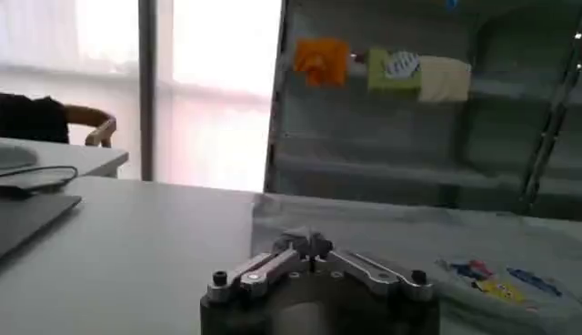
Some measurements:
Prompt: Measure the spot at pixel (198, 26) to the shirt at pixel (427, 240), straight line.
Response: 1.54 m.

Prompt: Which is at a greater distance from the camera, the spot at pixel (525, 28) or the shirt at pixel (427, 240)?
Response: The spot at pixel (525, 28).

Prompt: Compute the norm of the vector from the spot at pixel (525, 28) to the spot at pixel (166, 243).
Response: 1.76 m.

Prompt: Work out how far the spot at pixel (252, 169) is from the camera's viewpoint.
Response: 1.73 m.

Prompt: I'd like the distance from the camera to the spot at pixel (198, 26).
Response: 1.55 m.

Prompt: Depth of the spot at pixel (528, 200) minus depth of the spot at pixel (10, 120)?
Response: -0.20 m.

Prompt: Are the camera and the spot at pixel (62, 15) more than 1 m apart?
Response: Yep.

